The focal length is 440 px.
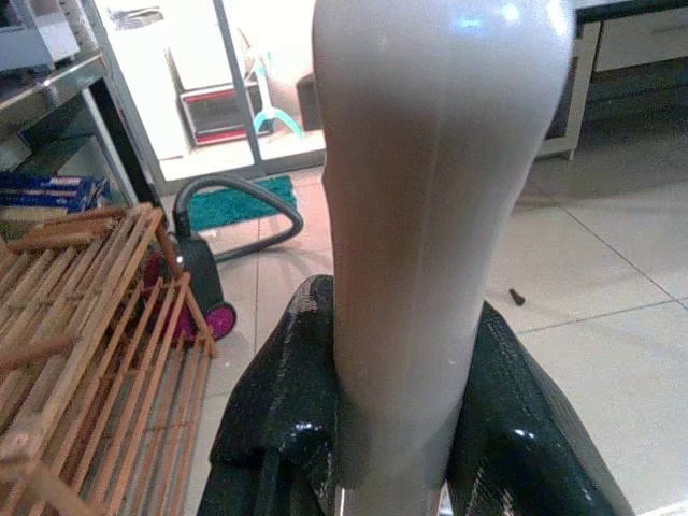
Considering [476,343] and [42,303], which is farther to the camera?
[42,303]

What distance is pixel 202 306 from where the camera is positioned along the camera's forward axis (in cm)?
110.6

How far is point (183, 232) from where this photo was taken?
1.10m

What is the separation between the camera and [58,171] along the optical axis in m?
1.27

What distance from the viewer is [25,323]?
0.65m

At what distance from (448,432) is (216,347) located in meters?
1.12

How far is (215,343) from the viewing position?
116.8 centimetres

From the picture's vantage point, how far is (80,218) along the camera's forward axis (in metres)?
0.87

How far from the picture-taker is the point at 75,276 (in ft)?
2.38

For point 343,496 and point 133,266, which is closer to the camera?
point 343,496

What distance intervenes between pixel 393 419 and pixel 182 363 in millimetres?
1156

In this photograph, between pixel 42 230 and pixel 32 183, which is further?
pixel 32 183

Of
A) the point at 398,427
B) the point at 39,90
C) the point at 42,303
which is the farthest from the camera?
the point at 39,90

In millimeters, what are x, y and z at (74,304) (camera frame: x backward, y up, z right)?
(-683, -76, -427)

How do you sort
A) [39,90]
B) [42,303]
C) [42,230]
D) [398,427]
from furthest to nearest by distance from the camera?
1. [39,90]
2. [42,230]
3. [42,303]
4. [398,427]

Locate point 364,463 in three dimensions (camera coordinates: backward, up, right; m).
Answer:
(-0.070, -0.033, 0.003)

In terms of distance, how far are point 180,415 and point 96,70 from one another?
3.509 ft

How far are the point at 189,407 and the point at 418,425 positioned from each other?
104.6 cm

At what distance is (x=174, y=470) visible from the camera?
2.864 feet

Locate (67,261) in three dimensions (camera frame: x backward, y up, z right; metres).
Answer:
(-0.781, -0.010, -0.501)

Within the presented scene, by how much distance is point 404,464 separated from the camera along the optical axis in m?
0.07

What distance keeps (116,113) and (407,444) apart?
170.6 centimetres

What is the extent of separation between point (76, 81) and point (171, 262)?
666mm
